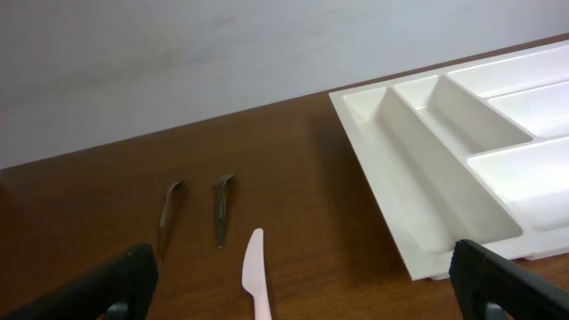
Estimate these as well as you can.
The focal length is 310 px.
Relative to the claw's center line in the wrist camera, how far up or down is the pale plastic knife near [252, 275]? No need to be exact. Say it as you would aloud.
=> six inches down
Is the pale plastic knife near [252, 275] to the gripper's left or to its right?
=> left
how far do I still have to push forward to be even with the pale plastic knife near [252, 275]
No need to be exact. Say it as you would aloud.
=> five inches
